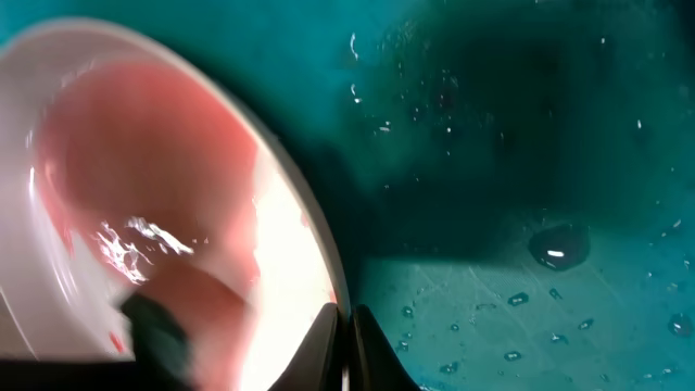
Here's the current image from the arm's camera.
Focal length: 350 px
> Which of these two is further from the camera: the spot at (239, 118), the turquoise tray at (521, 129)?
the spot at (239, 118)
